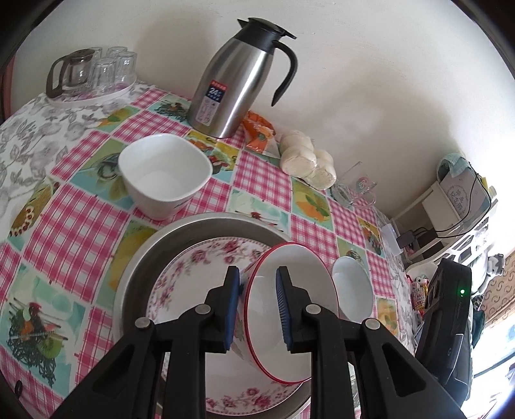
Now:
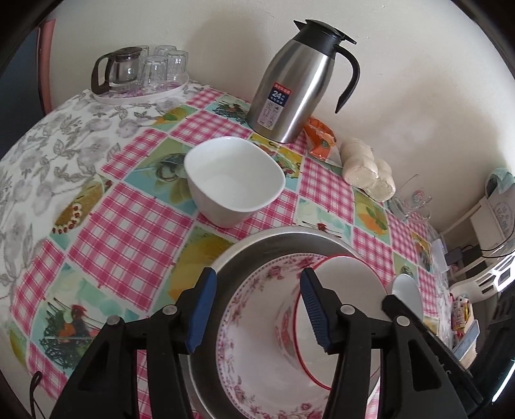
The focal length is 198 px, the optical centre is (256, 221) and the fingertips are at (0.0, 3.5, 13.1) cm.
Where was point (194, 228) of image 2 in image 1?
[130, 221]
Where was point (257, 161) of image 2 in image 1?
[187, 155]
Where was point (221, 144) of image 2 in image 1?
[154, 142]
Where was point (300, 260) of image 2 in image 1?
[224, 244]
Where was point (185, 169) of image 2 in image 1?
[119, 167]
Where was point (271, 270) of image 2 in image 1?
[195, 254]
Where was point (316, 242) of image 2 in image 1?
[241, 226]
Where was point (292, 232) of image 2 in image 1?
[214, 218]
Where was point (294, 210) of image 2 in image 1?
[227, 201]
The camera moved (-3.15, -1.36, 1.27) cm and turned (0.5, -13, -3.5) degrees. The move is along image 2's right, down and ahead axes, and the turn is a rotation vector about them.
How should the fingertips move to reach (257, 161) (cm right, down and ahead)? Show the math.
Same point in image 1: (187, 155)
Lens distortion: too large to triangulate
Depth ≈ 25.3 cm
Right of the camera ≈ 0.2 cm
Down from the camera ≈ -8.0 cm
From the fingertips = (right, down, depth) - fingertips = (0.2, -8.0, 25.3) - (0.0, 3.5, 13.1) = (0.2, -11.5, 12.2) cm
Between the fingers? no
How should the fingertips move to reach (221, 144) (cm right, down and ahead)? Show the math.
Same point in image 1: (154, 142)
Lens distortion: too large to triangulate
Depth ≈ 24.0 cm
Right of the camera ≈ -4.5 cm
Down from the camera ≈ -10.0 cm
From the fingertips = (right, down, depth) - fingertips = (-4.5, -10.0, 24.0) - (0.0, 3.5, 13.1) = (-4.5, -13.5, 10.9) cm
Between the fingers? no
